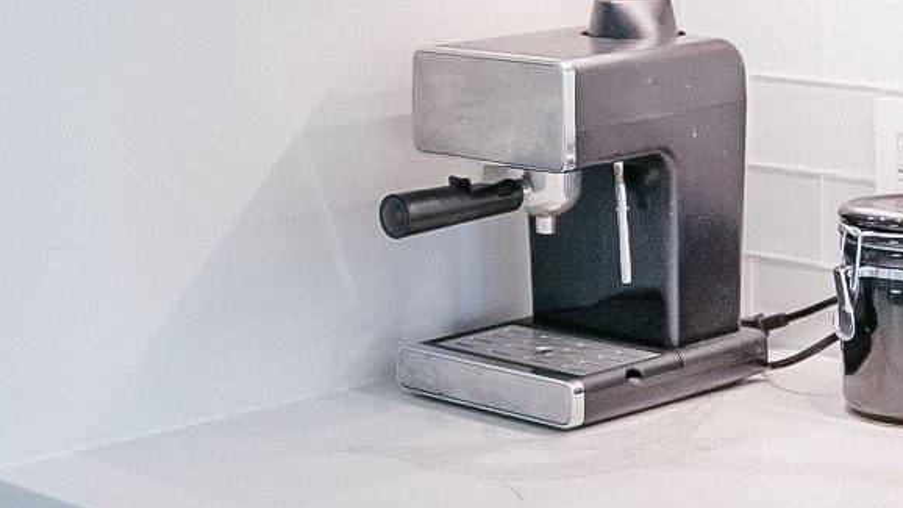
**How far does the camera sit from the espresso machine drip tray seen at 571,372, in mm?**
1960 millimetres

